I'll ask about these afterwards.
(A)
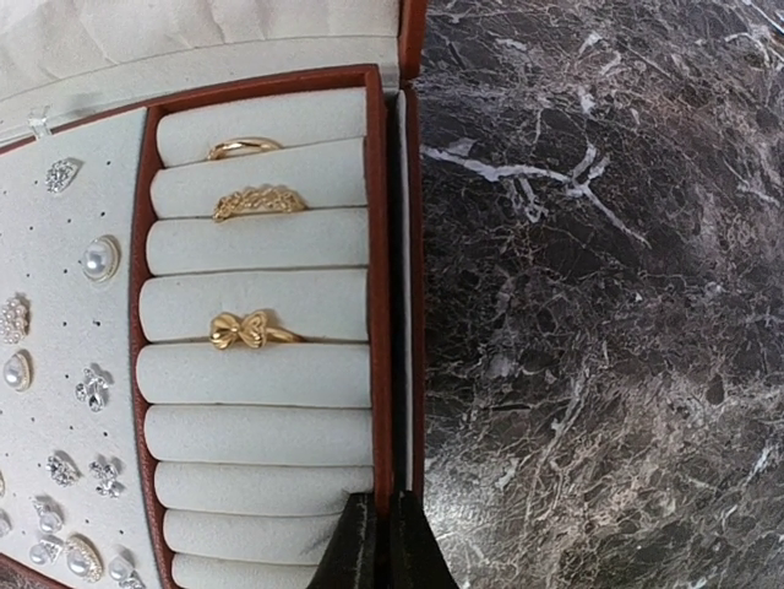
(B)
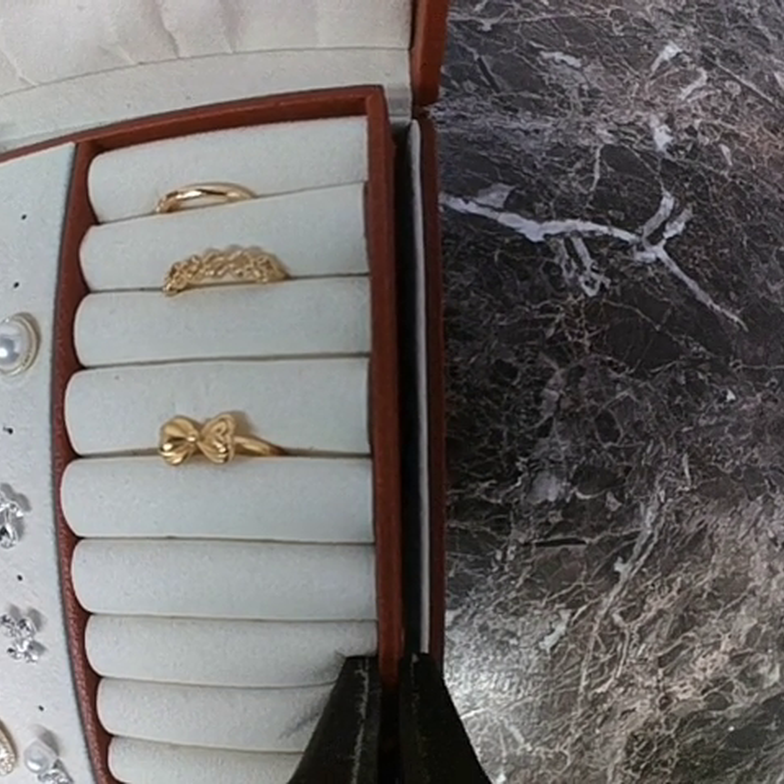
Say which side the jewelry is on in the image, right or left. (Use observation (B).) Left.
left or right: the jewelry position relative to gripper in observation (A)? Left.
